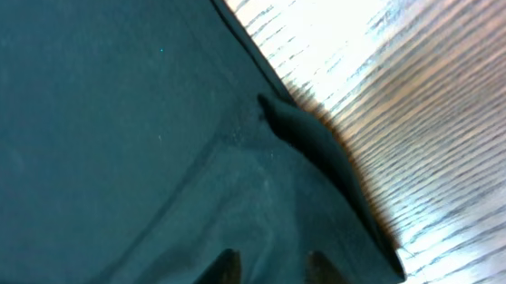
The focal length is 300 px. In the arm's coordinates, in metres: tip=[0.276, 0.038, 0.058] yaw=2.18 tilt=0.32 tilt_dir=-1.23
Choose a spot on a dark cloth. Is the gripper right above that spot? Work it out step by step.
Dark cloth: pixel (153, 171)
Going straight down, the gripper lands at: (308, 185)
Gap right in the picture ~ -0.100 m
Gap up in the picture ~ -0.007 m, ignoring height (the point only appears above the landing spot because of the viewpoint)
Picture right, in the arm's axes = (cos(yaw), sin(yaw)) = (cos(2.18), sin(2.18)) = (-0.572, 0.820)
Picture up, in the arm's axes = (-sin(yaw), cos(yaw)) = (-0.820, -0.572)
Move = gap right * picture right + gap up * picture up = -0.100 * (-0.572, 0.820) + (-0.007) * (-0.820, -0.572) = (0.063, -0.078) m
Target = tip + move = (0.276, 0.038) + (0.063, -0.078) = (0.339, -0.040) m
Distance to move = sqrt(0.063**2 + (-0.078)**2) = 0.100 m
Lined up (within 0.02 m)? 0.100 >= 0.02, so no
